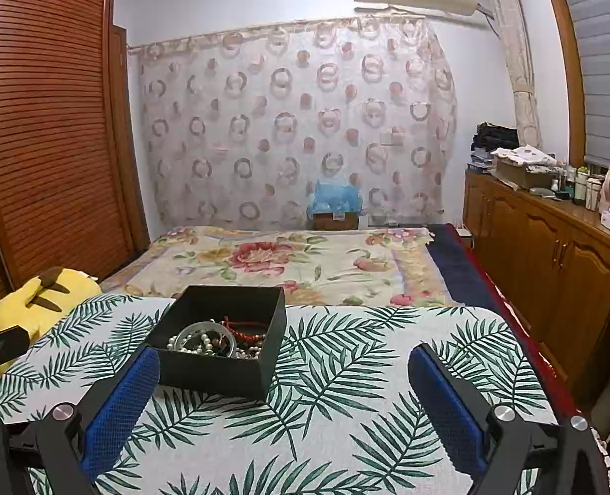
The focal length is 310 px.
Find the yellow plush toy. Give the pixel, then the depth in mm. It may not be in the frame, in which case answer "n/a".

x=36, y=298, 554 mm

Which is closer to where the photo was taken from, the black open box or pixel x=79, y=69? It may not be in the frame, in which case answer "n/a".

black open box

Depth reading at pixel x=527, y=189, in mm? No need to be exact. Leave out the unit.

1310

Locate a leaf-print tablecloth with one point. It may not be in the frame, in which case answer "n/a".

x=335, y=450

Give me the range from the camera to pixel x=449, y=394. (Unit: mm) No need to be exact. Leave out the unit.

76

